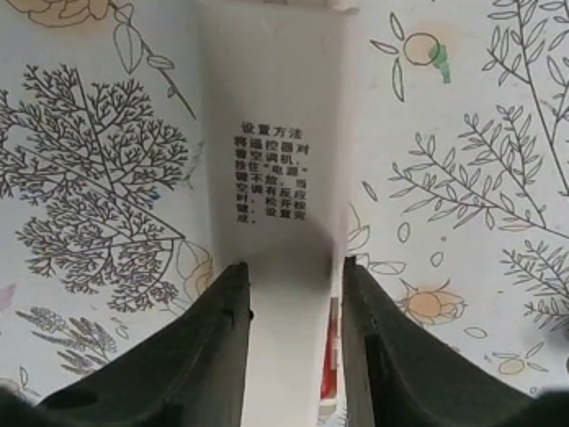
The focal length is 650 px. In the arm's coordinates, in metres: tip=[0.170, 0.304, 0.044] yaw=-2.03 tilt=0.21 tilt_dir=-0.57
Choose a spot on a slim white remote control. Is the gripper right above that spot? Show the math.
Slim white remote control: pixel (268, 121)
Where the gripper would land: (295, 276)
Error right in the image ≈ -0.004 m
Error up in the image ≈ 0.043 m
Image right, in the arm's axes = (cos(yaw), sin(yaw)) = (cos(-2.03), sin(-2.03)) = (-0.443, -0.896)
Image up, in the arm's axes = (-sin(yaw), cos(yaw)) = (0.896, -0.443)
Move = error right * image right + error up * image up = -0.004 * (-0.443, -0.896) + 0.043 * (0.896, -0.443) = (0.040, -0.015) m
Goal = tip + move = (0.170, 0.304) + (0.040, -0.015) = (0.210, 0.289) m
Length of the move = sqrt(0.040^2 + (-0.015)^2) = 0.043 m
Lined up (within 0.02 m)? 0.043 >= 0.02, so no
